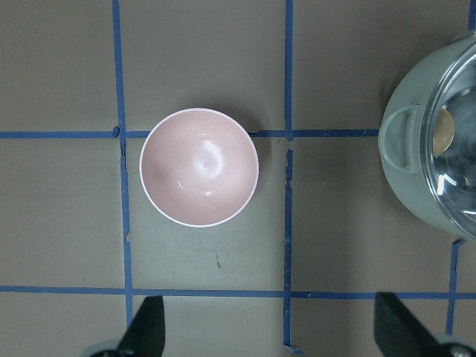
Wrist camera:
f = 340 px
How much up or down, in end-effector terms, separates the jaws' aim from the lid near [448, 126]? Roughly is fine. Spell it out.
up nine centimetres
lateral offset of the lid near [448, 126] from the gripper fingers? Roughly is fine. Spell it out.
right twenty-four centimetres
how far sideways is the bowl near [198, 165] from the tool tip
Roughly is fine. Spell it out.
left seven centimetres
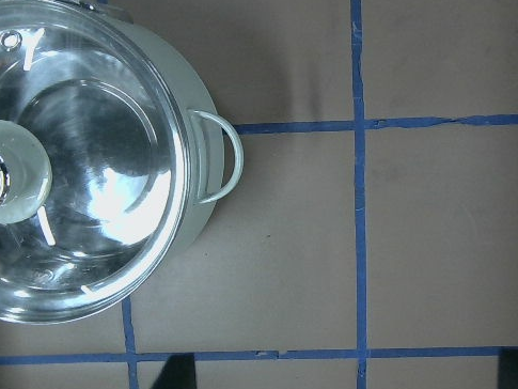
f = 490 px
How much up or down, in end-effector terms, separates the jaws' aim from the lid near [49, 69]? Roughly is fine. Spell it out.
up thirteen centimetres
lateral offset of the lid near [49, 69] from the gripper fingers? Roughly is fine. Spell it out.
left twenty-three centimetres
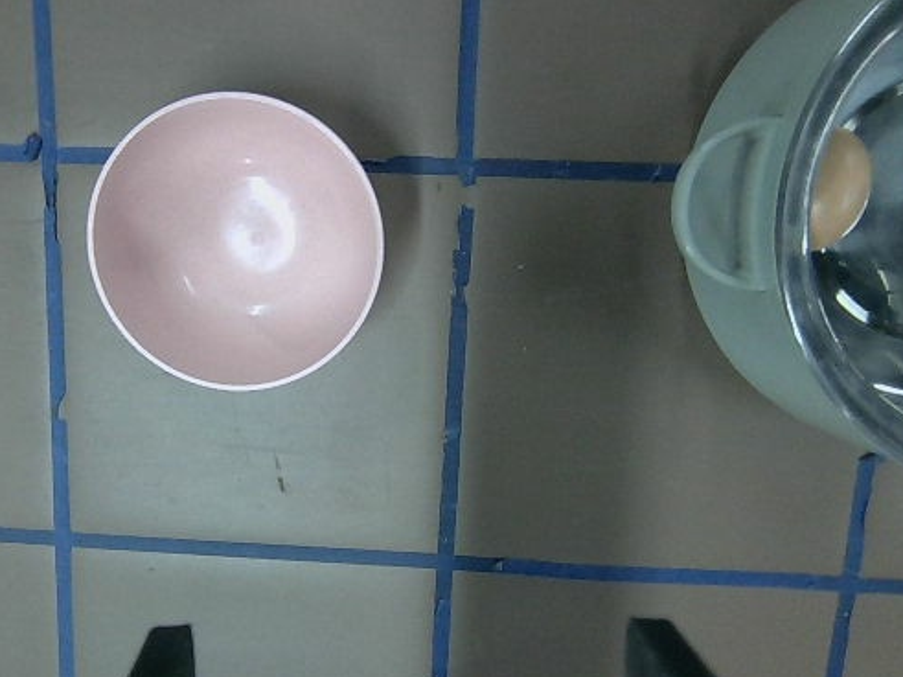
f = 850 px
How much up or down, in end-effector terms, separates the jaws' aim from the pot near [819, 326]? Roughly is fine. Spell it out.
up five centimetres
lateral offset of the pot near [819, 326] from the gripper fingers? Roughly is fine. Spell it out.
right nineteen centimetres
